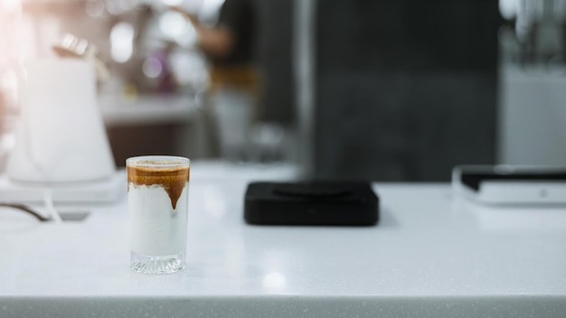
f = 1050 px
Ranking the glass of iced coffee seen at (157, 212) and the black electronic device on counter seen at (311, 203) by depth, the farther comes out as the black electronic device on counter.
The camera is separated from the white electric kettle by 129 centimeters.
In camera coordinates, the glass rim has a depth of 100 centimeters.
The 3D distance between the glass of iced coffee seen at (157, 212) and the white electric kettle seen at (60, 126) comes to 37 centimeters.
Seen from the camera, the spot at (293, 219) lies at a depth of 117 centimeters.
Given the spot at (165, 229) and the spot at (345, 195), the farther one from the lens is the spot at (345, 195).
The depth of the spot at (137, 190) is 97 centimeters.
From the black electronic device on counter seen at (311, 203) to the glass rim seen at (157, 161) it is 23 centimeters.
